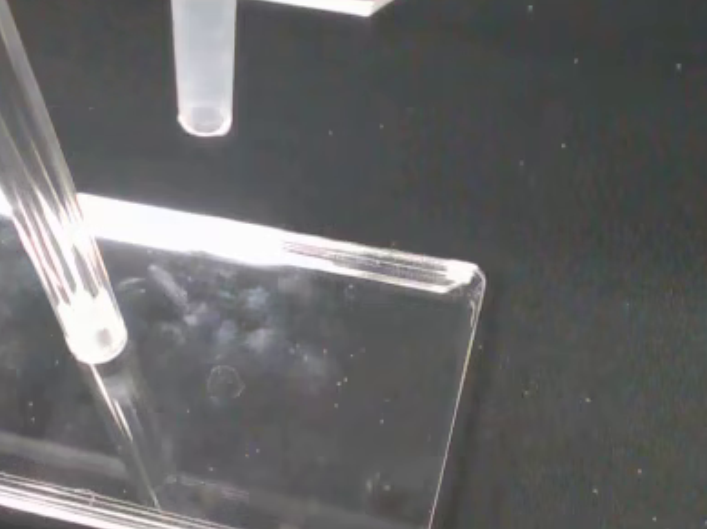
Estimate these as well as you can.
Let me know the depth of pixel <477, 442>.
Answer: The camera is 28 cm from pixel <477, 442>.
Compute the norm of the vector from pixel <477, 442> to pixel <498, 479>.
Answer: It comes to 1 cm.
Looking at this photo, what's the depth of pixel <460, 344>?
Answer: That's 30 cm.
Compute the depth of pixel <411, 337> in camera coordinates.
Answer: 30 cm.
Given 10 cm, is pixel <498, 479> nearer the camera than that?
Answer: No.
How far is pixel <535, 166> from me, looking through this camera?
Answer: The depth is 34 cm.
